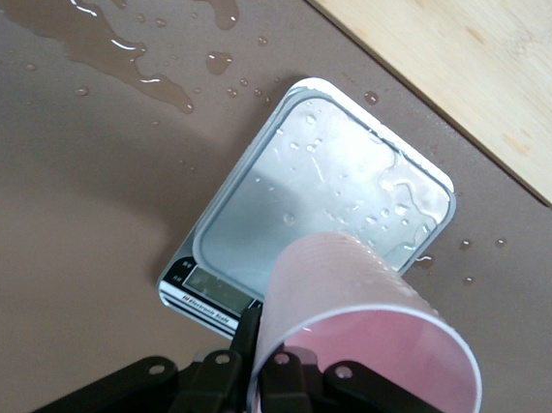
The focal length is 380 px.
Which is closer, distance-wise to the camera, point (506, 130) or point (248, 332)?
point (248, 332)

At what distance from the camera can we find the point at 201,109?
0.871 feet

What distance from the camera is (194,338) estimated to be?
32.8 cm

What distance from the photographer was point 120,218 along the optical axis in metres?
0.289

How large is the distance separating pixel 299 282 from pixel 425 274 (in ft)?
0.710

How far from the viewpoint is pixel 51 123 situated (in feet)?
0.866

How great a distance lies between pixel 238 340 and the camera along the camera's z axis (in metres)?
0.134

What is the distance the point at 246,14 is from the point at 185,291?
20.2 centimetres

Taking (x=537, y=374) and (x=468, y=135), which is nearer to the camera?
(x=468, y=135)

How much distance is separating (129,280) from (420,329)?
234 mm

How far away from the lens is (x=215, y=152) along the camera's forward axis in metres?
0.276

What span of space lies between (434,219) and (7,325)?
35.0cm

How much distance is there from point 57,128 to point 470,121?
29.3cm

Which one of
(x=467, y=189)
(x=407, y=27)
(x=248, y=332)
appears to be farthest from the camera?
(x=467, y=189)

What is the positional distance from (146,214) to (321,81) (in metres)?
0.162

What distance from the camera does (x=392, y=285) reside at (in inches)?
5.14

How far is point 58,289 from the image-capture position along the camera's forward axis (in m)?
0.306

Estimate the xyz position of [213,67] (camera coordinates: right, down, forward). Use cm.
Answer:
(-4.3, -9.5, 25.7)

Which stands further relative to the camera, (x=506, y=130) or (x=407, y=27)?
(x=506, y=130)

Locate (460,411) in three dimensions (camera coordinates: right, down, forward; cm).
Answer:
(6.4, 7.1, 12.7)

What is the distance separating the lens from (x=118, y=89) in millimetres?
259

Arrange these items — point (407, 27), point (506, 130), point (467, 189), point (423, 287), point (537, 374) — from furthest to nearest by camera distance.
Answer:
point (537, 374), point (423, 287), point (467, 189), point (506, 130), point (407, 27)

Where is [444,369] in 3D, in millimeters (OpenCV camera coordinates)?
(63, 62, 140)
